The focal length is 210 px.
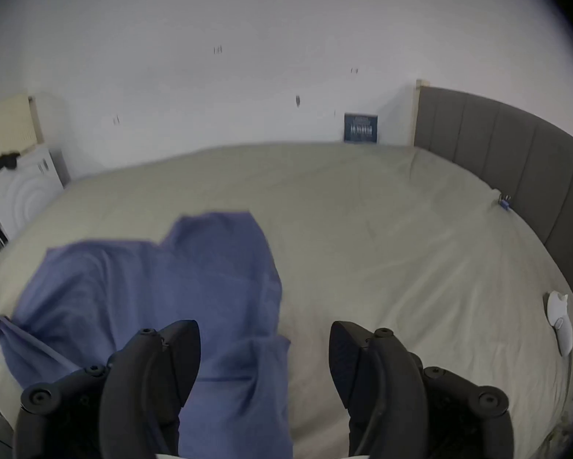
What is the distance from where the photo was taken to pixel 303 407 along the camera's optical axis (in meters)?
0.15

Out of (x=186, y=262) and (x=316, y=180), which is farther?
(x=316, y=180)

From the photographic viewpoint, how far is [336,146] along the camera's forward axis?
0.77m

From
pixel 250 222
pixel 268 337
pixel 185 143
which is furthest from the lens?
pixel 185 143

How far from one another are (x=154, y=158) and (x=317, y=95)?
2.918ft

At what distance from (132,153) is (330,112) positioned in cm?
106.6

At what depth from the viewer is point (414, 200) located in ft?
1.34

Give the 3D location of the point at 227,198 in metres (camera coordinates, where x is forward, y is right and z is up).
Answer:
(0.451, -0.132, 0.070)

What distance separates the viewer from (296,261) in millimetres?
297

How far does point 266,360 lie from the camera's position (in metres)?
0.18

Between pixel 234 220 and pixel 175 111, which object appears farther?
pixel 175 111

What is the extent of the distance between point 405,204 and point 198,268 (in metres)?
0.41

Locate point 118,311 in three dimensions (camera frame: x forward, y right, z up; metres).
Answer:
(0.213, -0.233, -0.115)

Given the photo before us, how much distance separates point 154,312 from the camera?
8.61 inches

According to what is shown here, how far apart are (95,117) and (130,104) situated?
28.1 cm

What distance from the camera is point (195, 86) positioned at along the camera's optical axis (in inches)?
29.46

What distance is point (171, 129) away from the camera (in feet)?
2.80

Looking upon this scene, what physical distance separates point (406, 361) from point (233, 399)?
170mm

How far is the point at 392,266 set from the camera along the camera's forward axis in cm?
27.8

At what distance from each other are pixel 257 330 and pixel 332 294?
0.336ft

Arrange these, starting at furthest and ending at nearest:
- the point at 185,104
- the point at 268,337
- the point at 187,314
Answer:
1. the point at 185,104
2. the point at 187,314
3. the point at 268,337

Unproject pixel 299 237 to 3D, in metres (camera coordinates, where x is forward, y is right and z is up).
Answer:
(0.337, 0.022, -0.013)

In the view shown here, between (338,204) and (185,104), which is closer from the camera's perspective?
(338,204)
